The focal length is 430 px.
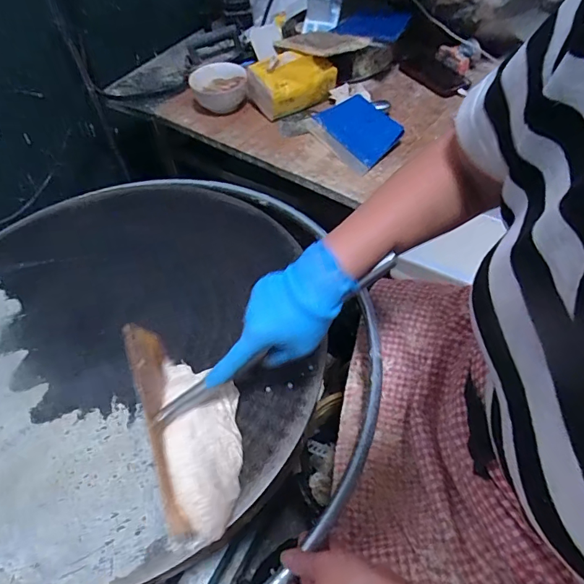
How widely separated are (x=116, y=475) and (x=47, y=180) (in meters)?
0.869

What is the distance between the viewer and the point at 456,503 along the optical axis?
0.483 m

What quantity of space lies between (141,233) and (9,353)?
0.806ft

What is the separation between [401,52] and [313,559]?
3.146 feet

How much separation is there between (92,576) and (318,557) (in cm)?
21.2

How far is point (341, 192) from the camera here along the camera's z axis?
2.397 ft

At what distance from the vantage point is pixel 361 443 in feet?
1.646

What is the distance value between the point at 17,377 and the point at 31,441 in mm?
93

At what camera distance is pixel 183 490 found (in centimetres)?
39.6

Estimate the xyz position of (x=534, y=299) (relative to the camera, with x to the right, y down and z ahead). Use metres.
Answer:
(0.157, 0.005, 0.278)

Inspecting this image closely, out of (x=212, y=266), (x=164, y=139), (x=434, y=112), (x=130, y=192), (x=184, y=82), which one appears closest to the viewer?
(x=212, y=266)

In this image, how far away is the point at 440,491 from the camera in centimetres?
47.4

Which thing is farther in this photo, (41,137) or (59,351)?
(41,137)

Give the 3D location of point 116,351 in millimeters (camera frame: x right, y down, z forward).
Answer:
(-223, 75, 546)

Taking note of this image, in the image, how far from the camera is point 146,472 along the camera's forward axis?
1.492ft

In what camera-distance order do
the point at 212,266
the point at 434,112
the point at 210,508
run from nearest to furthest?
the point at 210,508 < the point at 212,266 < the point at 434,112

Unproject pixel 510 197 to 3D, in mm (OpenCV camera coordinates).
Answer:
(175, -76, 343)

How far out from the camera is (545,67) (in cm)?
28.0

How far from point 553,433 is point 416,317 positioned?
36.7cm

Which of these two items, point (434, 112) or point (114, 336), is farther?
point (434, 112)

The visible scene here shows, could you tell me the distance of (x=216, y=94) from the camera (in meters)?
0.862

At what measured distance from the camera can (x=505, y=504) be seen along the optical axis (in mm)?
393

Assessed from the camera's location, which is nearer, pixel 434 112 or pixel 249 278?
pixel 249 278
